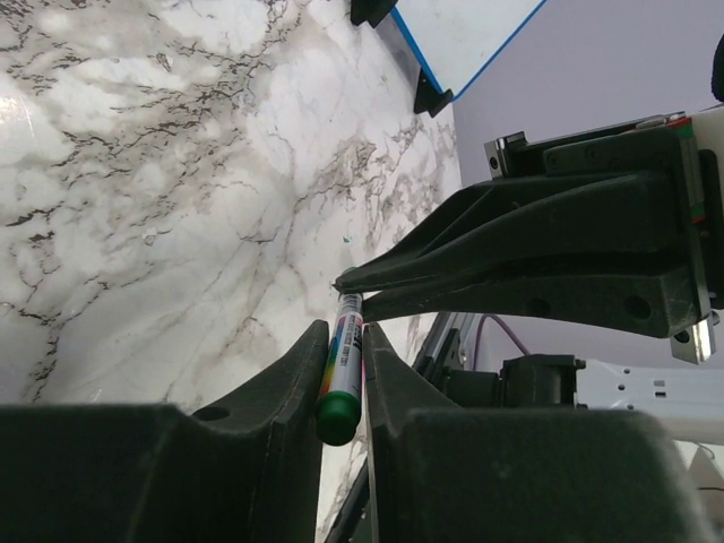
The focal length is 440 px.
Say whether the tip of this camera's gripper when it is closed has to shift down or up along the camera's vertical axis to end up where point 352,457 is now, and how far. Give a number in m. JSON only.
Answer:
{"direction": "down", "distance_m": 0.109}

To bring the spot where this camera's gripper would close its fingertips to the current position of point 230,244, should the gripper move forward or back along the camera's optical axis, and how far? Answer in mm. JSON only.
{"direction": "forward", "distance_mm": 53}

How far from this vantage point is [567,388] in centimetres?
41.7

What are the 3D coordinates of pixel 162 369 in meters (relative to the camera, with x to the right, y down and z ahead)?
(-0.077, 0.035, 0.168)

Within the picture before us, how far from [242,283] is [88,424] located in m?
0.18

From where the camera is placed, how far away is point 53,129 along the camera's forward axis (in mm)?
133

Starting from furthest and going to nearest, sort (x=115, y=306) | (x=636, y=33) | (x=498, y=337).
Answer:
(x=498, y=337) > (x=636, y=33) > (x=115, y=306)

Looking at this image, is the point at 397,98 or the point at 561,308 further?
the point at 397,98

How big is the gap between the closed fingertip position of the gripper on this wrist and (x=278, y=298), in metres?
0.10

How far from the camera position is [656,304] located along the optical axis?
129mm

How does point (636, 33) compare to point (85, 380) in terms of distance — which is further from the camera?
point (636, 33)

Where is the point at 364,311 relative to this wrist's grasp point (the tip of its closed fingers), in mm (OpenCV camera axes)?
(6, -4, 36)

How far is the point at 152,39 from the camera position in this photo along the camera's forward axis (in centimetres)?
16.5

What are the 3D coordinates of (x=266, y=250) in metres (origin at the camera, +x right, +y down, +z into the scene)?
(-0.050, -0.014, 0.227)

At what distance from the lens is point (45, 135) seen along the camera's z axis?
0.13m

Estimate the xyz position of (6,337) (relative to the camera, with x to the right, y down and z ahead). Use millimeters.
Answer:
(-99, 17, 121)

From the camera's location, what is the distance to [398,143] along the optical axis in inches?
15.97

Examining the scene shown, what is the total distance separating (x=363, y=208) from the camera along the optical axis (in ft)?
1.09

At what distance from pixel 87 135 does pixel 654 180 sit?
17.2 centimetres

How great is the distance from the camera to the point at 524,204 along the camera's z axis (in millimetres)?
170

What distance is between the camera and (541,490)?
0.03m

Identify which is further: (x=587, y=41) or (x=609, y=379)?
(x=587, y=41)

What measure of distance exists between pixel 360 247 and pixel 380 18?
0.17m

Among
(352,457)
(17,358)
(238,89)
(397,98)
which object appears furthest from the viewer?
(397,98)

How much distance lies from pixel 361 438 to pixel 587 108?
0.53 m

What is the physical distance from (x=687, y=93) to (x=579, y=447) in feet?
2.21

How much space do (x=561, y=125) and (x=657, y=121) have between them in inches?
21.15
